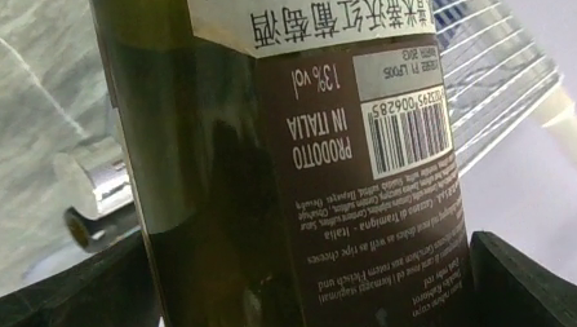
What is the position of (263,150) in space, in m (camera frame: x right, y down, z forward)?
(-0.004, -0.002, 0.101)

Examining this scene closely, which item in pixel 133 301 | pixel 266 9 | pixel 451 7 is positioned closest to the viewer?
pixel 266 9

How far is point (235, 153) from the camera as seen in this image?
10.2 centimetres

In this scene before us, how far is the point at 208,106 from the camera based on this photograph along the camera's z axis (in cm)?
10.3

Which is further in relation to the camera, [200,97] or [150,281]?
[150,281]

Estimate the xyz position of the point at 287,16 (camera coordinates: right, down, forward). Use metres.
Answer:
(0.000, -0.026, 0.099)

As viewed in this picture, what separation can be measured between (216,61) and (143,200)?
36 mm

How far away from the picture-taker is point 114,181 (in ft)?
0.827

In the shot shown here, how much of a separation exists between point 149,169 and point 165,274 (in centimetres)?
2.2

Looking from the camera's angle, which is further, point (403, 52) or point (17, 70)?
point (17, 70)

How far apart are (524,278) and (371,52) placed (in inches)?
2.00

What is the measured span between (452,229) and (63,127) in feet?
0.820

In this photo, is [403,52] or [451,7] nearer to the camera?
[403,52]

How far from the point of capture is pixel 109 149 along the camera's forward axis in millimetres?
255

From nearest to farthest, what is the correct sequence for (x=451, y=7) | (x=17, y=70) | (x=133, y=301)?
(x=133, y=301), (x=17, y=70), (x=451, y=7)

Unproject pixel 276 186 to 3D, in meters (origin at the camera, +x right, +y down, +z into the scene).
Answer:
(-0.002, 0.004, 0.102)

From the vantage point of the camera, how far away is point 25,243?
45.1 cm

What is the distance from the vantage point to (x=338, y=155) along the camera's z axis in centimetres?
10.2

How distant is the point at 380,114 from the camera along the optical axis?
4.11 inches

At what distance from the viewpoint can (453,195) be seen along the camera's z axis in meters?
0.120

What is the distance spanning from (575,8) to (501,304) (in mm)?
623

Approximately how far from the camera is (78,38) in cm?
24.4

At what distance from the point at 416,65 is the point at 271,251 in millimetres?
46
